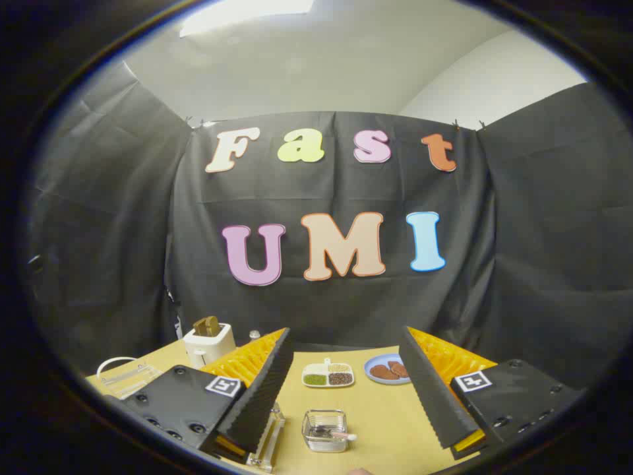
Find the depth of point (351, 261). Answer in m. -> 0.885 m
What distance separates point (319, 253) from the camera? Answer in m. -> 0.902 m
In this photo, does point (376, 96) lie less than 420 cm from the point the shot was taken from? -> yes
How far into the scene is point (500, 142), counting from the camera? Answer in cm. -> 73.6 cm
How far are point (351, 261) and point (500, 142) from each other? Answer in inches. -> 44.1 in
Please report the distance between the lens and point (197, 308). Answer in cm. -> 90.1 cm
